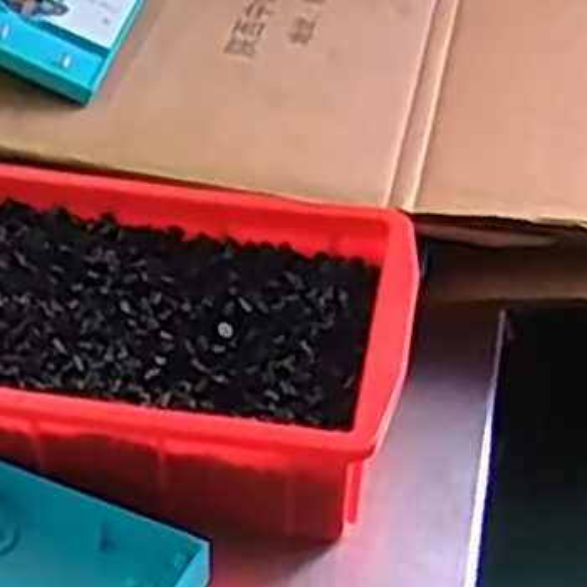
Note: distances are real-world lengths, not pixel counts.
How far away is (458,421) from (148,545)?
0.467 ft

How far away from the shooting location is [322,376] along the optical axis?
452mm

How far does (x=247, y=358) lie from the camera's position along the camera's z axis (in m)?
0.470

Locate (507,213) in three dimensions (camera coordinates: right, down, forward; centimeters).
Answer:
(8.9, -3.3, 51.1)

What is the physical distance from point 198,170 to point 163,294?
0.067 meters

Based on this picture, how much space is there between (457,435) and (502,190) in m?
0.108

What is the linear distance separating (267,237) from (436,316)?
0.281 ft

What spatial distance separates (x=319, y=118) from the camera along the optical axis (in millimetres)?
555

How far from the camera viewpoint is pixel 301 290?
1.601ft

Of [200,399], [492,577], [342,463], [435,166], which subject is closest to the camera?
[342,463]

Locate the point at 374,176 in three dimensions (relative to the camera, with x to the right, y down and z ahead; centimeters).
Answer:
(3.5, -5.0, 52.7)

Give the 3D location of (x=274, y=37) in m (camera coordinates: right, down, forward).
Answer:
(-0.010, -0.125, 0.601)

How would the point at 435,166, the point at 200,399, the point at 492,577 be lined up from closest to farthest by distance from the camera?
the point at 200,399 → the point at 435,166 → the point at 492,577

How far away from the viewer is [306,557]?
17.41 inches

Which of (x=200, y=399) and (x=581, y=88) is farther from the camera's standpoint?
(x=581, y=88)

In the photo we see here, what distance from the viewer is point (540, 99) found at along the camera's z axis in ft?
1.859

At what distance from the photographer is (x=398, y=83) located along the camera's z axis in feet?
1.887

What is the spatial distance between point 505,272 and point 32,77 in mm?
226

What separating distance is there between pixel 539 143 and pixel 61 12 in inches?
8.92

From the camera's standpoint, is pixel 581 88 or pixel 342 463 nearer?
pixel 342 463

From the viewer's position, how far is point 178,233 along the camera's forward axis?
1.665 feet

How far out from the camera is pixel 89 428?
41.9cm

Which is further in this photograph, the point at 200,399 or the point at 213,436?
the point at 200,399
